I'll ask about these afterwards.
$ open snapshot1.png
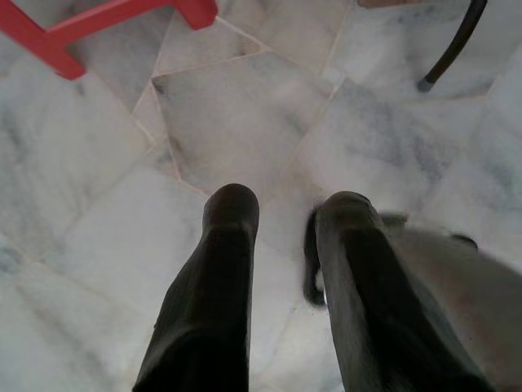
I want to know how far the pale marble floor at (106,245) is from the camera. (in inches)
Close to 26.8 in.
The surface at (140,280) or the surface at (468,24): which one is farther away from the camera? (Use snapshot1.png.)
The surface at (140,280) is further away.
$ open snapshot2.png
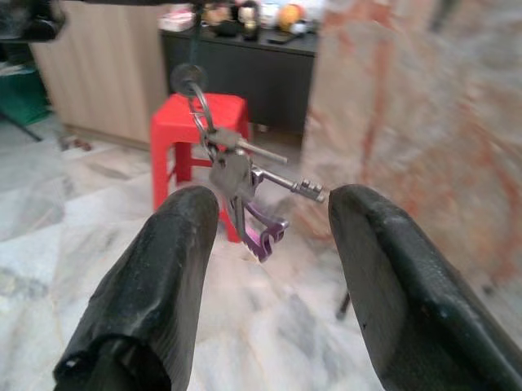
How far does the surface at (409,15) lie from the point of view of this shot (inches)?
Close to 23.4 in.
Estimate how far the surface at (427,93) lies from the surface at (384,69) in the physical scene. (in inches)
approx 3.7 in
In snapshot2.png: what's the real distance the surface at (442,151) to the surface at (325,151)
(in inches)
Close to 9.7 in.
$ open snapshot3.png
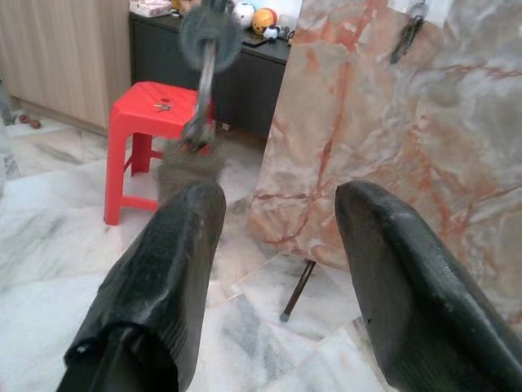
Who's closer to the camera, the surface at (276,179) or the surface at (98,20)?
The surface at (276,179) is closest.
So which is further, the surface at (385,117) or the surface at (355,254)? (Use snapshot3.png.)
The farther one is the surface at (385,117).
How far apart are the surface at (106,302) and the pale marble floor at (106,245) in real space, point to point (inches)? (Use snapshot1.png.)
Looks like 4.7 in.
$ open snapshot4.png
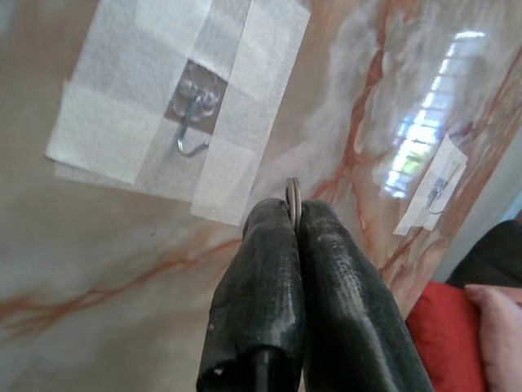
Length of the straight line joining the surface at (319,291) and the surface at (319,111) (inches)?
The distance is about 6.6 in.
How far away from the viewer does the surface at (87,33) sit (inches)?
4.5 in from the camera.
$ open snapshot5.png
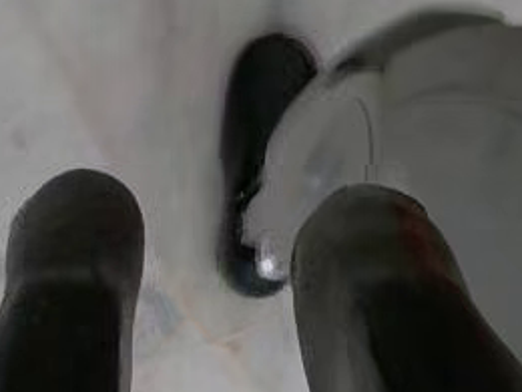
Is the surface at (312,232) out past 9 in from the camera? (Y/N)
N
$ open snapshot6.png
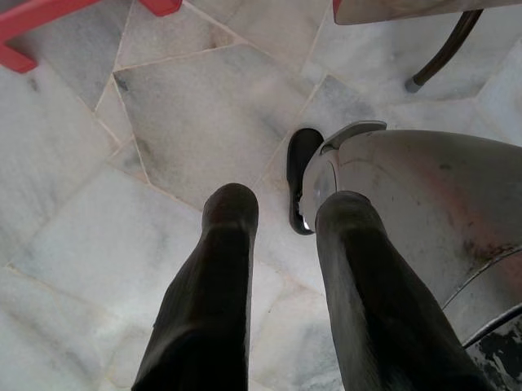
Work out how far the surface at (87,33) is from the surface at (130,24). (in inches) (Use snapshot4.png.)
Around 0.6 in.
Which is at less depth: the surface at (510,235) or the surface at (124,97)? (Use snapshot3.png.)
The surface at (510,235) sits closer.
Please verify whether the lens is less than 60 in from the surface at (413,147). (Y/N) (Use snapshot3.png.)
Y
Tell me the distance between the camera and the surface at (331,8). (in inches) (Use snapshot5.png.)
24.4 in or so.
